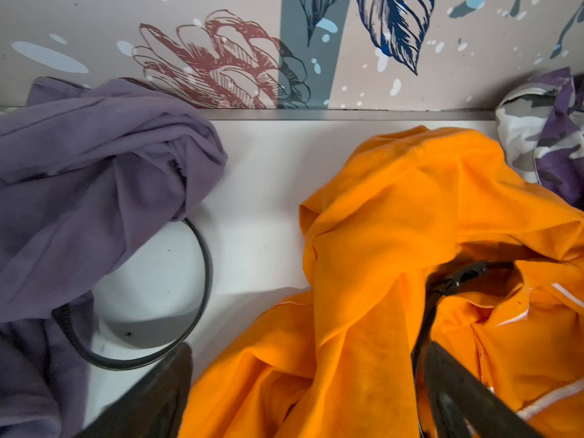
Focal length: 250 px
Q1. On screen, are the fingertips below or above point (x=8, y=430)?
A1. above

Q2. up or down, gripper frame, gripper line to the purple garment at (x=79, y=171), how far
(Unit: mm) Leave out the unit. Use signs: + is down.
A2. -23

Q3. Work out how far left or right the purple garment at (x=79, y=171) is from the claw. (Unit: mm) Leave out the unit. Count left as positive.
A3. 195

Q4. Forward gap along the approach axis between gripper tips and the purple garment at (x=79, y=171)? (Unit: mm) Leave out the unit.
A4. 143

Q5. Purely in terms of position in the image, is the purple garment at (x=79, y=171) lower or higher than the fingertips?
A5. higher

